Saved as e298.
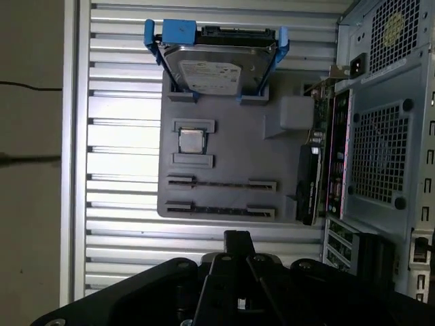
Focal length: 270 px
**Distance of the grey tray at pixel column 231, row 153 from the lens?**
about 368 mm

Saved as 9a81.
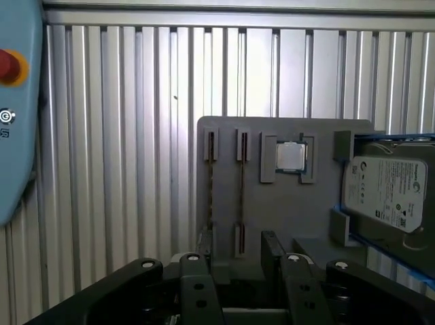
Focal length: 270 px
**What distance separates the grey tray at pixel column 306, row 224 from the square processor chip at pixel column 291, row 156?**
about 86 mm

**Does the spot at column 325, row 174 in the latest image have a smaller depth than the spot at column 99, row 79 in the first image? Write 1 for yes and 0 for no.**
1

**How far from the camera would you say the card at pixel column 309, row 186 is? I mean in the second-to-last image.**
about 300 mm

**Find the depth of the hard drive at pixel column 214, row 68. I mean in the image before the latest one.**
about 259 mm

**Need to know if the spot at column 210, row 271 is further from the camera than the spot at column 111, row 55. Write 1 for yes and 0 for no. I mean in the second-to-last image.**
0

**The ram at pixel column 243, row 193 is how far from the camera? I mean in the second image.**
about 313 mm

